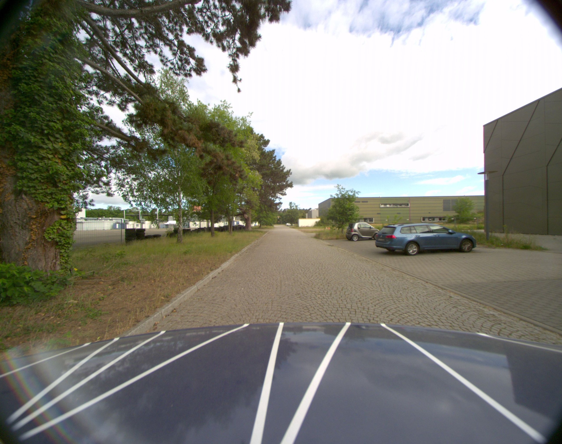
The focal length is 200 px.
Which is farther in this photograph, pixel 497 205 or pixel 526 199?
pixel 497 205

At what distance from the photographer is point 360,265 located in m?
7.91

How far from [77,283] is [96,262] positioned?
422 cm

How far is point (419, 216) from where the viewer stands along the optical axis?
7213cm

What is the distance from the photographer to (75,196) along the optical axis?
144 inches

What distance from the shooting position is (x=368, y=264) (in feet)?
27.2

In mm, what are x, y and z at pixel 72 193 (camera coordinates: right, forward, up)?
(-3797, 3575, 551)

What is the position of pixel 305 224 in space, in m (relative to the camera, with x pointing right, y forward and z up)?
(6.82, 57.76, -0.09)

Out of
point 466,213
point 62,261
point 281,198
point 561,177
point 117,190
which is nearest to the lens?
point 62,261

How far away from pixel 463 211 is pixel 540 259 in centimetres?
6472

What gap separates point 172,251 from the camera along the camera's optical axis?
8.93 meters

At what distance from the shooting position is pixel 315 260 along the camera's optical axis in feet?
28.8

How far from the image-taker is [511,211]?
637 inches

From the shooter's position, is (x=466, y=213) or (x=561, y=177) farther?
(x=466, y=213)

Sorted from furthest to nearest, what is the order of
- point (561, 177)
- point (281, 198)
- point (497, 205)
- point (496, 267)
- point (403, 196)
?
1. point (403, 196)
2. point (281, 198)
3. point (497, 205)
4. point (561, 177)
5. point (496, 267)

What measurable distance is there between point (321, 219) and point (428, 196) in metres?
44.8

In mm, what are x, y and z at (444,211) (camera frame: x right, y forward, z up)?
(59255, 72209, 4652)

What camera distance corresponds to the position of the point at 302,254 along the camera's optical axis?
10513 millimetres

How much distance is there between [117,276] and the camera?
521 cm

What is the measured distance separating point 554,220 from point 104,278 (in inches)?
980

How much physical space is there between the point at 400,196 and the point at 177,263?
80688mm

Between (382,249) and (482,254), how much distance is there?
13.7ft
